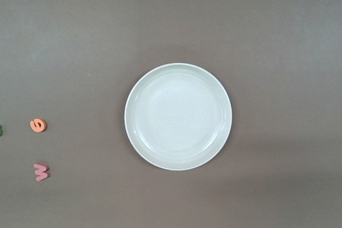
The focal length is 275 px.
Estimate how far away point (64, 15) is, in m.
0.480
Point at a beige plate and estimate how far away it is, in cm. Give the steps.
Pixel: (178, 116)
Endpoints: (124, 117), (232, 117)
Apparent span = 232 - 124 = 108 px
Physical span ≈ 20.0 cm
Distance from the camera = focal length * physical span / apparent span = 275 * 20.0 / 108 = 50.9 cm
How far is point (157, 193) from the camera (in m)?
0.566
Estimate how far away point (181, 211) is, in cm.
57.7
